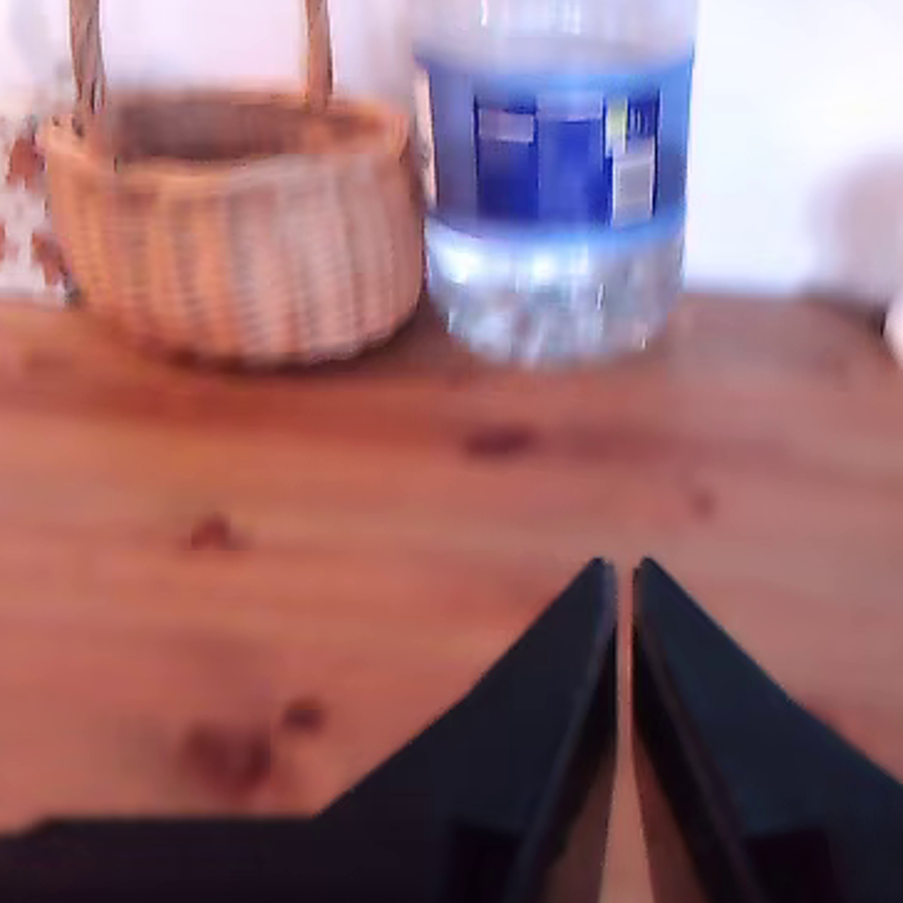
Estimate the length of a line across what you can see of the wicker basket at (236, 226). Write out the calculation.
True size ≈ 16.7 cm
Edge pixels: (44, 136), (331, 95)
Apparent size = √((331 − 44)² + (136 − 95)²) = 290 px
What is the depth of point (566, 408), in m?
0.601
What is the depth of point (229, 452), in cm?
55.7
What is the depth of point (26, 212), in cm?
68.0
